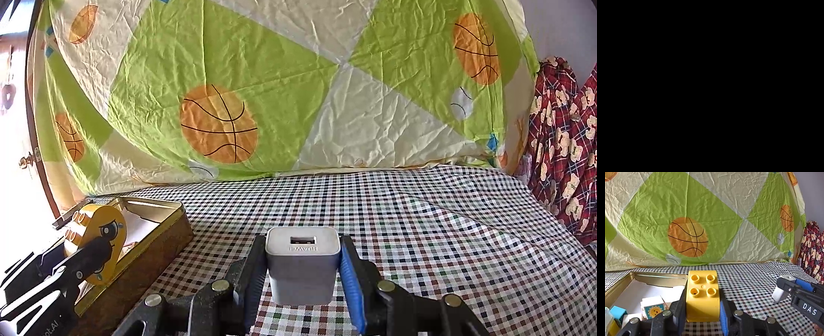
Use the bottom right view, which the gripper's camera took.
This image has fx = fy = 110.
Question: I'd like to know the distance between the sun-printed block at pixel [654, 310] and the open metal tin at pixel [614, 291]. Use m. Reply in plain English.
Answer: Straight-line distance, the sun-printed block at pixel [654, 310] to the open metal tin at pixel [614, 291]: 0.163 m.

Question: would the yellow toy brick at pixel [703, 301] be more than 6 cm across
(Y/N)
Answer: N

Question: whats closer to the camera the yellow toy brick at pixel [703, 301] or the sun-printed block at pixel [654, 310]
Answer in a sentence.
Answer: Between the yellow toy brick at pixel [703, 301] and the sun-printed block at pixel [654, 310], the one closer to the camera is the yellow toy brick.

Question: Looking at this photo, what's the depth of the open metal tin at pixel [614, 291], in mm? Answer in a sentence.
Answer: The depth of the open metal tin at pixel [614, 291] is 217 mm.

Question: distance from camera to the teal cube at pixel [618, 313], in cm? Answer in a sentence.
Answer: The estimated depth of the teal cube at pixel [618, 313] from the camera is 15.0 cm.

